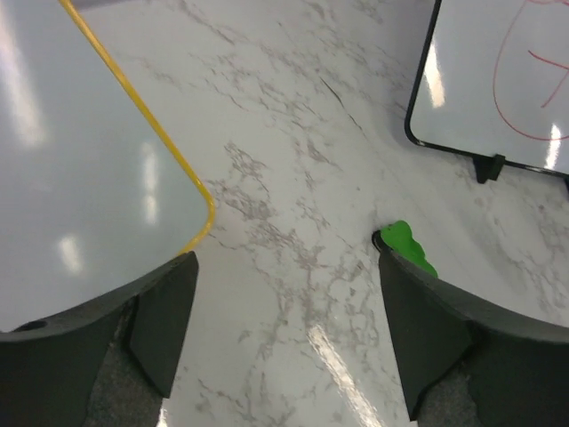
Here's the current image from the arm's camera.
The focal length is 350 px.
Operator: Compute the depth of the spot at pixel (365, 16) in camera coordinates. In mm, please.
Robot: Around 503 mm.
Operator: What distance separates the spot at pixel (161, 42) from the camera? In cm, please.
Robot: I'd estimate 39.6 cm.
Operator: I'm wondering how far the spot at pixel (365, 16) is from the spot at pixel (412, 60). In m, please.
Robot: Just about 0.094 m.
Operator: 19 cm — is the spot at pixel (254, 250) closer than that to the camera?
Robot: no
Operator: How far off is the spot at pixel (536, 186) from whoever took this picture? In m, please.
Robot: 0.460 m, roughly.
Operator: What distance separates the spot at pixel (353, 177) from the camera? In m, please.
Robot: That's 0.392 m.
